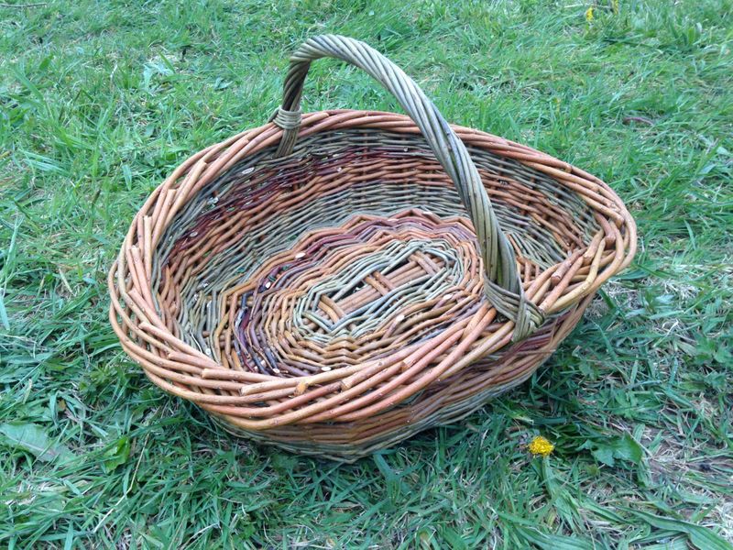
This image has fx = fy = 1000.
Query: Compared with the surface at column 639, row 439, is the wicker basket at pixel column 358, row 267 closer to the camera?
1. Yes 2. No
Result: 2. No
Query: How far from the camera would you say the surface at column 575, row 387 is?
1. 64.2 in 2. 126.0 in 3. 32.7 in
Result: 3. 32.7 in
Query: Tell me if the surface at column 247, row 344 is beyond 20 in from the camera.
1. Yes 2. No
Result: 1. Yes
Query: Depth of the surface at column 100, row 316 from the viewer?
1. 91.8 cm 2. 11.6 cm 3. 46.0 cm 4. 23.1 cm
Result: 1. 91.8 cm
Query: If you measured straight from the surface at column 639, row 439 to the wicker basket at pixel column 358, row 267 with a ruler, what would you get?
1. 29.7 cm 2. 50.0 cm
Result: 1. 29.7 cm
